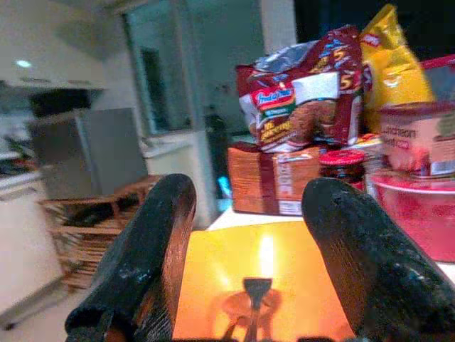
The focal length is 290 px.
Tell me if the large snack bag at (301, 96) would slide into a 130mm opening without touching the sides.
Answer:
No.
